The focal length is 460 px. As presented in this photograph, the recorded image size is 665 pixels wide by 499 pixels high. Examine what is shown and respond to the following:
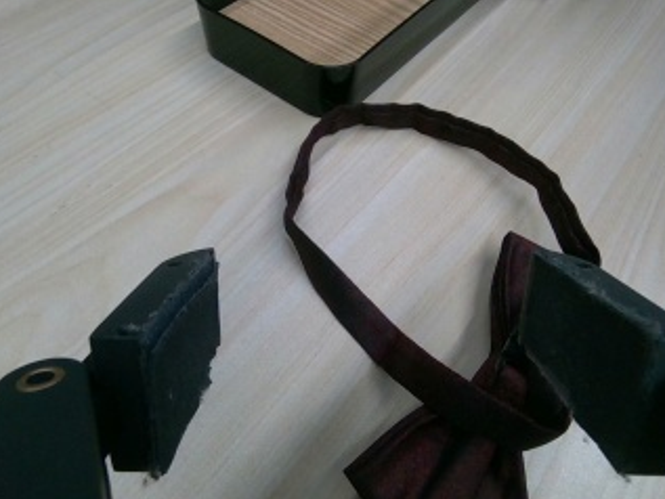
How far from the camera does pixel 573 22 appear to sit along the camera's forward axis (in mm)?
285

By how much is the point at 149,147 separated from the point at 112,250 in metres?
0.06

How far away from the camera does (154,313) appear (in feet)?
0.24

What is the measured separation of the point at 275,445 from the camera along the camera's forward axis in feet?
0.48

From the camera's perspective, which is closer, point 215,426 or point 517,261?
point 215,426

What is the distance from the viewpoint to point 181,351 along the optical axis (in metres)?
0.08

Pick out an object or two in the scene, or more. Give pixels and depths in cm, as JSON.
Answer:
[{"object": "bow", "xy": [443, 428], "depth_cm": 14.4}]

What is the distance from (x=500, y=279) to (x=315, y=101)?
11.7 centimetres

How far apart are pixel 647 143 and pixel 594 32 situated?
3.68 inches

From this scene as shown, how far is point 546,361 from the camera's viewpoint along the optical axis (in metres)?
0.09

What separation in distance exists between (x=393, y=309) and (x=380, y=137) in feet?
0.30

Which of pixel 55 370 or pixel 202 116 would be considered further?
pixel 202 116

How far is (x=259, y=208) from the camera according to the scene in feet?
0.64

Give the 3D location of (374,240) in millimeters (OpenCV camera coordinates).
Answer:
(18, -4, 191)

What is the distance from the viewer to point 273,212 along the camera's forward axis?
19.5 centimetres

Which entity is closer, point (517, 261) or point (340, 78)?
point (517, 261)

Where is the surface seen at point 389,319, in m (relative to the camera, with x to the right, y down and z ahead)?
(0.021, 0.026, 0.169)

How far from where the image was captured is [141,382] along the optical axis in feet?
0.23
